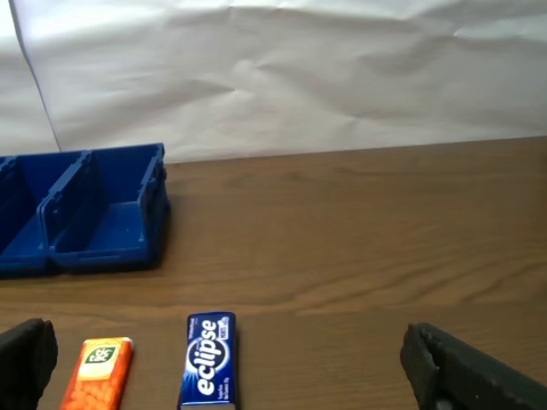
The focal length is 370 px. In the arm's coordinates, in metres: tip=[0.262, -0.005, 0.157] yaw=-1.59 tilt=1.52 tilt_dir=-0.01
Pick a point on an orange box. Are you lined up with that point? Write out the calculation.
Orange box: at (98, 370)
Spot straight below the gripper: below the image
Offset right in the image ≈ -0.112 m
Offset up in the image ≈ 0.098 m
Image right, in the arm's axes = (cos(yaw), sin(yaw)) = (cos(-1.59), sin(-1.59)) = (-0.019, -1.000)
Image up, in the arm's axes = (-sin(yaw), cos(yaw)) = (1.000, -0.019)
Move = offset right * image right + offset up * image up = -0.112 * (-0.019, -1.000) + 0.098 * (1.000, -0.019) = (0.100, 0.110) m
New position = tip + move = (0.262, -0.005) + (0.100, 0.110) = (0.362, 0.105) m
Distance to move = sqrt(0.100^2 + 0.110^2) = 0.149 m
Lined up (within 0.02 m)? 0.149 >= 0.02, so no
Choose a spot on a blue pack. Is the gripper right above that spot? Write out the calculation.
Blue pack: at (210, 359)
Spot straight below the gripper: below the image
Offset right in the image ≈ -0.031 m
Offset up in the image ≈ 0.102 m
Image right, in the arm's axes = (cos(yaw), sin(yaw)) = (cos(-1.59), sin(-1.59)) = (-0.019, -1.000)
Image up, in the arm's axes = (-sin(yaw), cos(yaw)) = (1.000, -0.019)
Move = offset right * image right + offset up * image up = -0.031 * (-0.019, -1.000) + 0.102 * (1.000, -0.019) = (0.103, 0.029) m
New position = tip + move = (0.262, -0.005) + (0.103, 0.029) = (0.365, 0.024) m
Distance to move = sqrt(0.103^2 + 0.029^2) = 0.107 m
Lined up (within 0.02 m)? 0.107 >= 0.02, so no
